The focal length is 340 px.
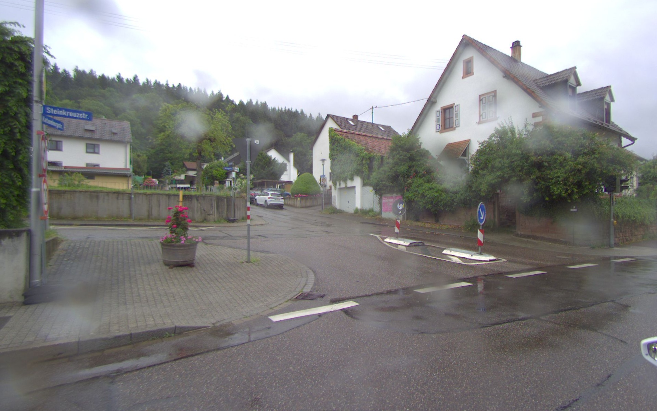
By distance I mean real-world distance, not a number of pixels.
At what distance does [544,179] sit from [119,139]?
55.7m

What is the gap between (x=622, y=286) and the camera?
6558mm

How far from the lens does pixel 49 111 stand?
5.45 m

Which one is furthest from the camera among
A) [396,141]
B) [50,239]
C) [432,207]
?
[396,141]

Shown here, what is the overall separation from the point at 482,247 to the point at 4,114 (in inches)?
466

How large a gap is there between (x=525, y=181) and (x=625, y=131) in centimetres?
1426

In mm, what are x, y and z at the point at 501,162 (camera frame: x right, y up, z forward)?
(7723, 1989, 15241)

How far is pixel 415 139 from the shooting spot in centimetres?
2339

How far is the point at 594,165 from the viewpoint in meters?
13.3

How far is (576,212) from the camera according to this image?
14.6 m

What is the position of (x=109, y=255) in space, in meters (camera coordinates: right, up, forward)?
(-4.94, -1.02, 7.51)

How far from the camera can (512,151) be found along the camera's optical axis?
49.7ft

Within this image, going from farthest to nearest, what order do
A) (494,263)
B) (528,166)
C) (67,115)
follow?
(528,166)
(494,263)
(67,115)

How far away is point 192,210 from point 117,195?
3.19m

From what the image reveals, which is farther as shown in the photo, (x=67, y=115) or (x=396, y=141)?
(x=396, y=141)

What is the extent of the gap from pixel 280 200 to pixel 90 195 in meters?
18.7

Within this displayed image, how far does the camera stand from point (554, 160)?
14.3 meters

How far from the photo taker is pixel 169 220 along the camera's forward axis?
303 inches

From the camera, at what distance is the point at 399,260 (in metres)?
13.1

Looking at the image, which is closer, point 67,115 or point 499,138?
point 67,115

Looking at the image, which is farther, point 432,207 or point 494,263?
point 432,207

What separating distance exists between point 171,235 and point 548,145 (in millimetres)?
15121

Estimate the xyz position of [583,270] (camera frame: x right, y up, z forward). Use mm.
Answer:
(10833, -2569, 14450)
